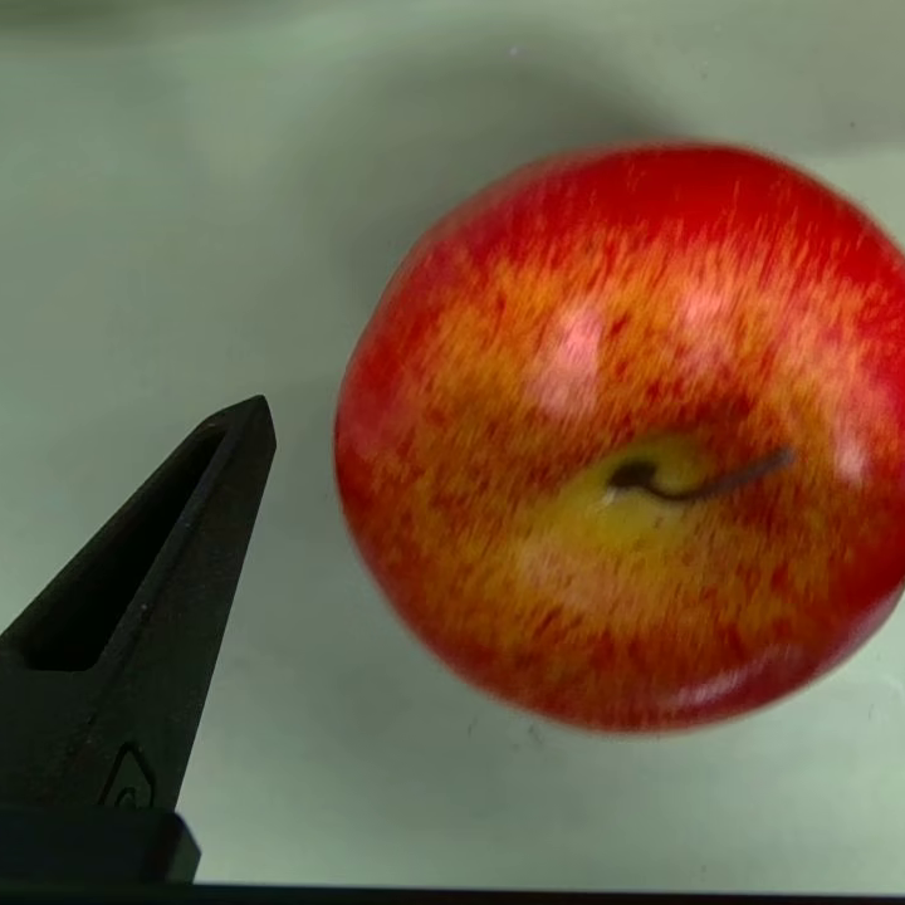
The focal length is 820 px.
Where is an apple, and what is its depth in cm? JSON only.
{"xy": [649, 422], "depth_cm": 8.6}
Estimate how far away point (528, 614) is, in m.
0.09
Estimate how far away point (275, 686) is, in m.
0.17
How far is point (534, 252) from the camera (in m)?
0.08
